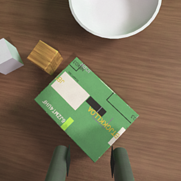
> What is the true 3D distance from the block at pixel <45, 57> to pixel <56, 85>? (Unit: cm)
3.7 centimeters or so.
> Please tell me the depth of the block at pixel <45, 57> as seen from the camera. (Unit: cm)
I'd say 17.5 centimeters.
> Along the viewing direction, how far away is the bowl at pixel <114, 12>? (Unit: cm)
That's 20.3 centimeters.
